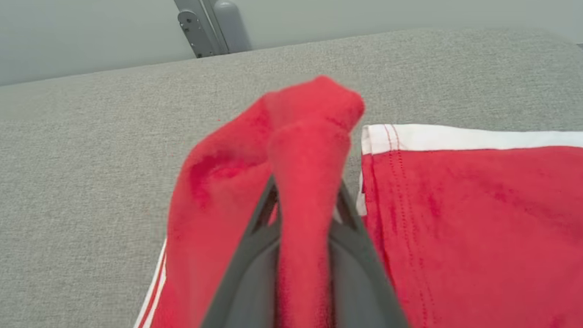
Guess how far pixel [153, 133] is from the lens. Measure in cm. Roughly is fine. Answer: Somewhere near 32 centimeters.
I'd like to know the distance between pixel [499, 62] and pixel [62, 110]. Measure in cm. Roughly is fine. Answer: I get 43 centimeters.
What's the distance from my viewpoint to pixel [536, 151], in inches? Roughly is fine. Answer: I'd say 9 inches.
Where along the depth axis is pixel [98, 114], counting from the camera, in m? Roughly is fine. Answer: Estimated at 0.35 meters.
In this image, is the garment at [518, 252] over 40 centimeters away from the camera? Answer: No
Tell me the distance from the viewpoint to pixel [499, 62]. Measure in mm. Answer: Its depth is about 334 millimeters.
